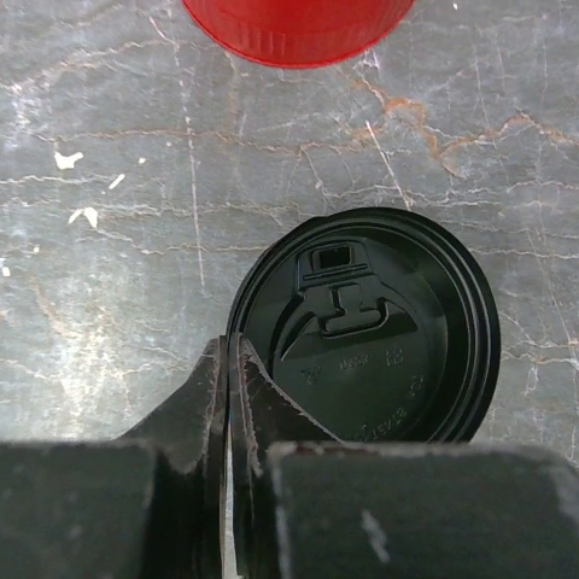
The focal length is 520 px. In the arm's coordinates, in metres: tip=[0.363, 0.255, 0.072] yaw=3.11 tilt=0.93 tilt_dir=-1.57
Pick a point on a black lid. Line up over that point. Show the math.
Black lid: pixel (363, 313)
Going straight down, the gripper lands at: (238, 338)
Error right in the image ~ 0.042 m
Error up in the image ~ 0.010 m
Image right, in the arm's axes = (cos(yaw), sin(yaw)) = (cos(3.11), sin(3.11)) = (-1.000, 0.032)
Image up, in the arm's axes = (-sin(yaw), cos(yaw)) = (-0.032, -1.000)
Move = error right * image right + error up * image up = 0.042 * (-1.000, 0.032) + 0.010 * (-0.032, -1.000) = (-0.042, -0.009) m
Target = tip + move = (0.363, 0.255) + (-0.042, -0.009) = (0.321, 0.246) m
Length of the move = sqrt((-0.042)**2 + (-0.009)**2) = 0.043 m
Lined up already (within 0.02 m)? 0.043 >= 0.02, so no
